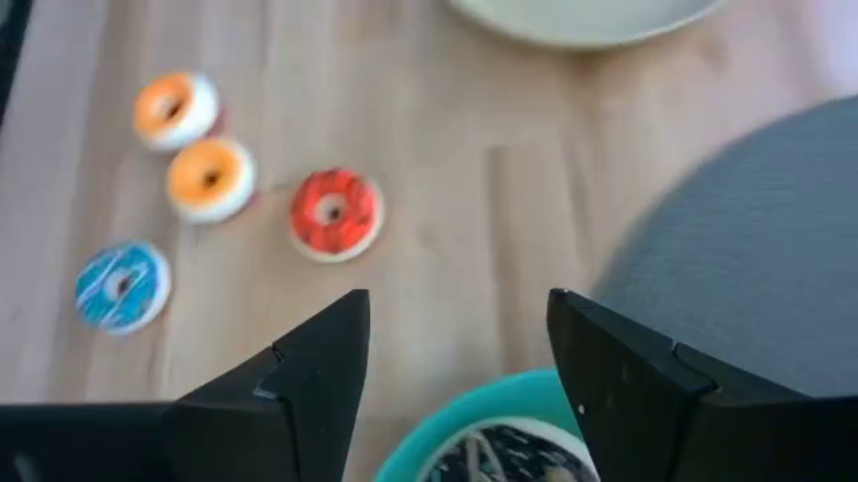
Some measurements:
For the cream plate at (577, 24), what's the left/right correction for the gripper?
1: 69 millimeters to the left
2: 69 millimeters to the right
Answer: 2: 69 millimeters to the right
In the end effector's frame, where vertically is the cream plate compared with the gripper's line of pointing?
1: 82 millimeters down
2: 82 millimeters up
Answer: 2: 82 millimeters up
On which side, left or right, of the fingers is the blue donut at (124, 279)?
1: right
2: left
Answer: 2: left
i need the depth for the blue donut at (124, 279)
1: 225 millimeters
2: 143 millimeters
Answer: 1: 225 millimeters
Does the yellow donut at (212, 169) appear on the left or right relative to the tool tip?
1: right
2: left
Answer: 2: left
What's the approach-axis offset to the yellow donut at (212, 169) from the fingertips?
1: 73 millimeters
2: 39 millimeters
3: 137 millimeters
4: 21 millimeters
Answer: 3: 137 millimeters
Along the approach direction, how far must the gripper still advance to reach the cream plate?
1: 43 millimeters
2: 163 millimeters
3: 22 millimeters
4: 83 millimeters
Answer: 2: 163 millimeters
